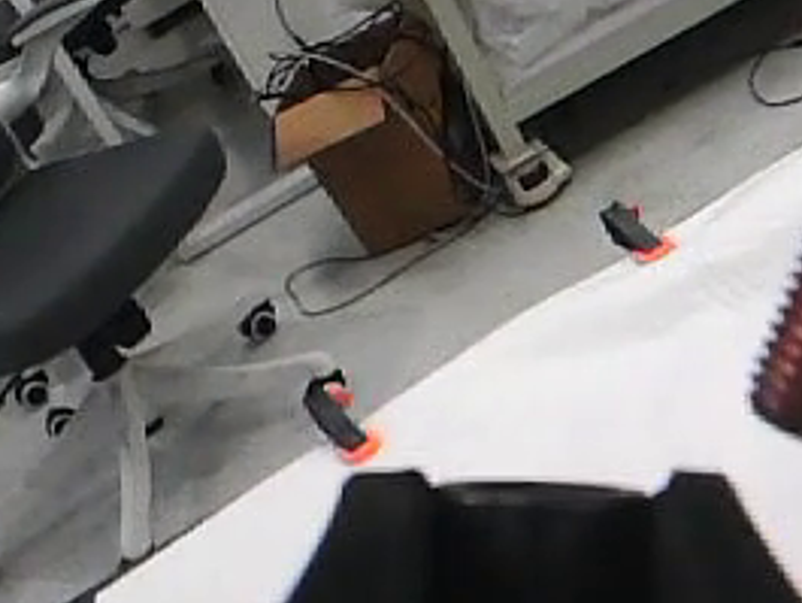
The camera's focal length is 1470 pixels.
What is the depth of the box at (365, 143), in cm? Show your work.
Physical size ~ 28.3 cm
Edges: (350, 76), (390, 250)
Size in the image = sqrt((390 - 350)**2 + (250 - 76)**2) = 179 px
Depth = focal length * physical size / size in the image = 1470 * 28.3 / 179 = 232.4 cm
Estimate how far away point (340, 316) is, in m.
2.245
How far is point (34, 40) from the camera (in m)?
2.375
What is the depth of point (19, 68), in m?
2.390
